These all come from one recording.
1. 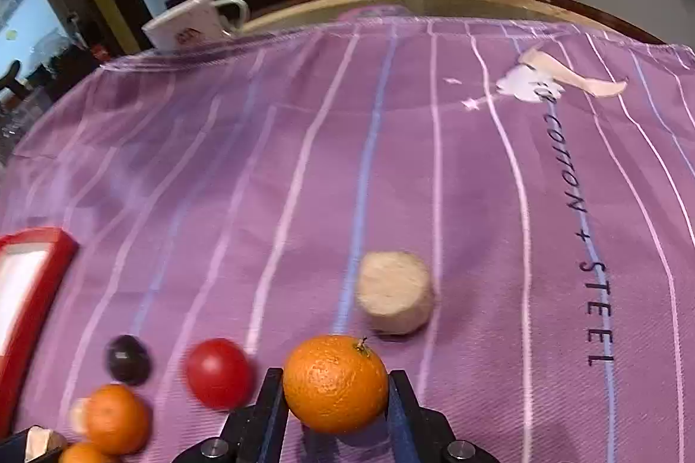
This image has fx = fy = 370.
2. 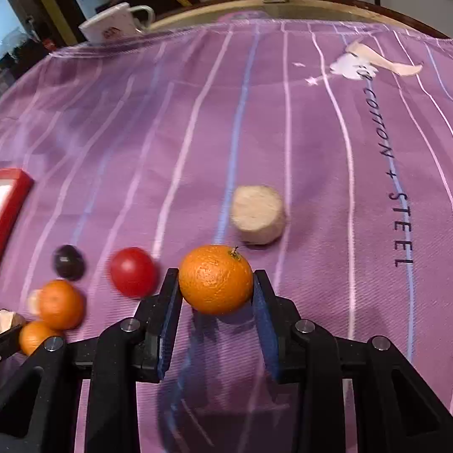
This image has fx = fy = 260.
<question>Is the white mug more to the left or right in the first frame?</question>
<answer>left</answer>
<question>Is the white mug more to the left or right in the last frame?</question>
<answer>left</answer>
